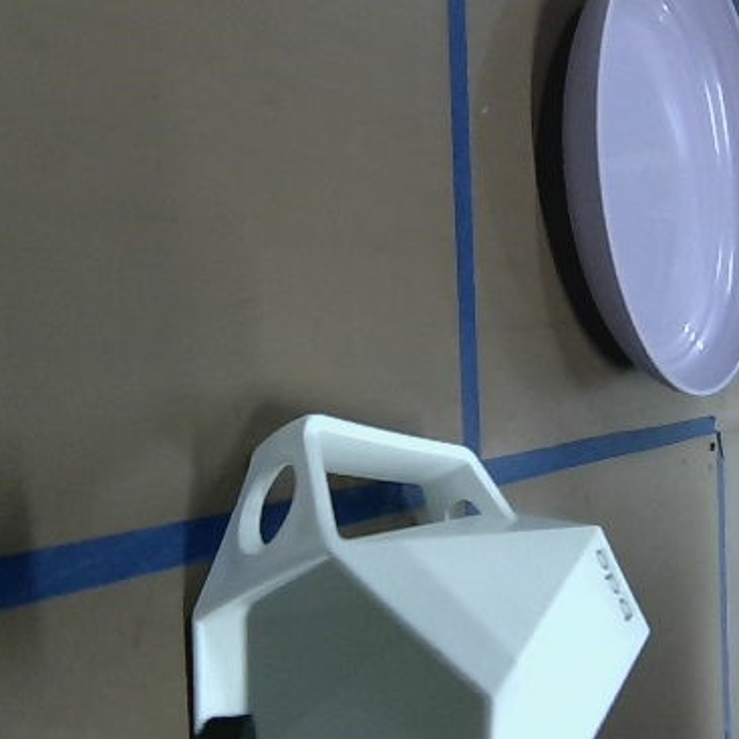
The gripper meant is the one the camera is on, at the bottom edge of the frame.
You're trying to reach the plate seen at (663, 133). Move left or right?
right
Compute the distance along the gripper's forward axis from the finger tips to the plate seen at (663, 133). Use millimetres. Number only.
282
